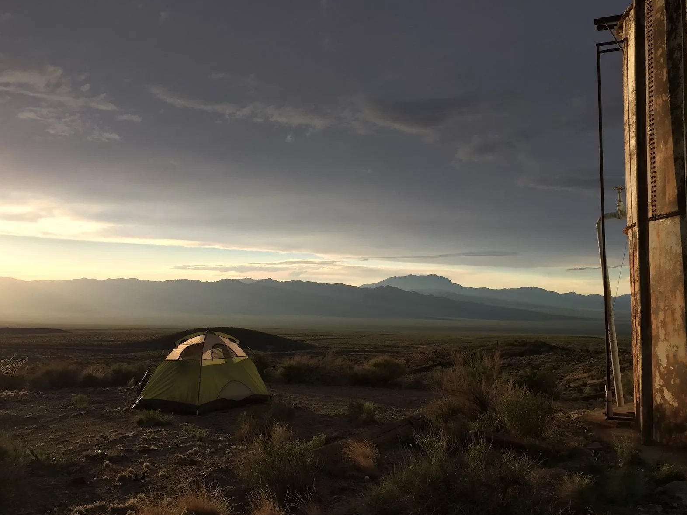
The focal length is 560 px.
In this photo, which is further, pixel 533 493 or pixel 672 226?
pixel 672 226

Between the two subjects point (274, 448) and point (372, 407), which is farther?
point (372, 407)

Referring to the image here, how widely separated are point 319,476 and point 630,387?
12.0 metres

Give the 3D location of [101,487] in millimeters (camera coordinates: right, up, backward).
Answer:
(-3620, -3444, -8501)

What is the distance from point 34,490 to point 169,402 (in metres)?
6.53

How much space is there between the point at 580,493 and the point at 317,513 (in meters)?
3.34

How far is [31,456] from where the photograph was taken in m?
9.54

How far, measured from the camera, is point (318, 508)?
22.2 ft

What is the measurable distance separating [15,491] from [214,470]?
284 centimetres

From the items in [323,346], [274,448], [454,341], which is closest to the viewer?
[274,448]

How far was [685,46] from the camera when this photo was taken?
9054 mm

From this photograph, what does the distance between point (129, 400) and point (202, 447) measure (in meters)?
7.22

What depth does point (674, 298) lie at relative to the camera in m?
9.18

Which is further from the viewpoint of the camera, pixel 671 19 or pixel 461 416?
pixel 461 416

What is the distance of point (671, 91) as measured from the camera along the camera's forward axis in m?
9.30

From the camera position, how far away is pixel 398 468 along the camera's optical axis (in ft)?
28.4

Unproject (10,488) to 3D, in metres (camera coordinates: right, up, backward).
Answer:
(-4.74, -3.29, -8.11)

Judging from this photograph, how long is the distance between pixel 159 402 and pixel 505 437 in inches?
359

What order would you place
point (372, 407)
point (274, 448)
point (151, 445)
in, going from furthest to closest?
point (372, 407)
point (151, 445)
point (274, 448)

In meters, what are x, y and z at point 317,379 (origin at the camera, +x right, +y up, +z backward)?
(-1.03, -4.94, -22.82)

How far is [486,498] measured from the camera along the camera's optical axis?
5.82 metres

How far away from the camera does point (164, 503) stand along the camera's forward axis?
6.73 metres

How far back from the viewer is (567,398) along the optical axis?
17.1 metres
